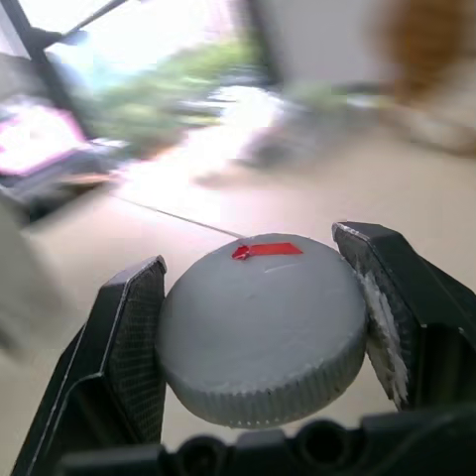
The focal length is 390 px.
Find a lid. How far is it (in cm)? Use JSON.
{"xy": [262, 332], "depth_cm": 7.6}
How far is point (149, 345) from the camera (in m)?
0.082
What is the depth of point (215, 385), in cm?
6.9
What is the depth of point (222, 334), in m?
0.078
